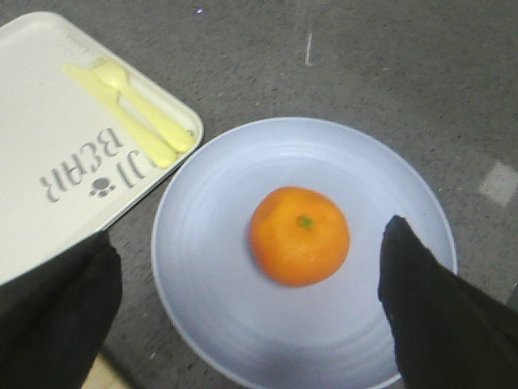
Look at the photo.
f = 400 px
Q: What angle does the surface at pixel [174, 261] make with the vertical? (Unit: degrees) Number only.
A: 47
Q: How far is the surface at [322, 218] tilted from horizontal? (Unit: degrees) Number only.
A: 13
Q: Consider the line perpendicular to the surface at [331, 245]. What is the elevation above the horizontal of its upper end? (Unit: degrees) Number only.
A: 52
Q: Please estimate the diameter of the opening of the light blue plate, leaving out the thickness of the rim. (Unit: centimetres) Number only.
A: 21.3
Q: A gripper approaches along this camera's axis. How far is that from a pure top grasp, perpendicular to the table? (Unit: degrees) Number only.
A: 28
